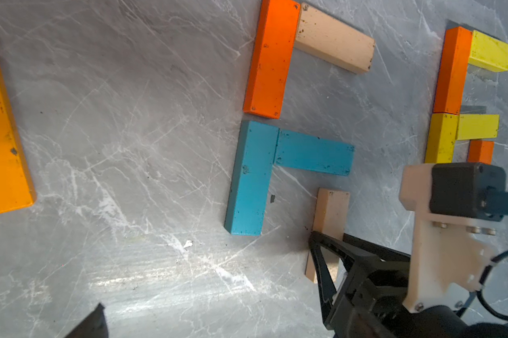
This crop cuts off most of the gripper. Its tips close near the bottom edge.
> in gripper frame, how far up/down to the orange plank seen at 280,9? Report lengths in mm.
Shift 98 millimetres up.
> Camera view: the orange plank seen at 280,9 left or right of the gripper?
Hmm, right.
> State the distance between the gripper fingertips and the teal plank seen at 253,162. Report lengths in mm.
142 millimetres.
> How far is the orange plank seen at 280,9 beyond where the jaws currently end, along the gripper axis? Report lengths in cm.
It's 18.4 centimetres.
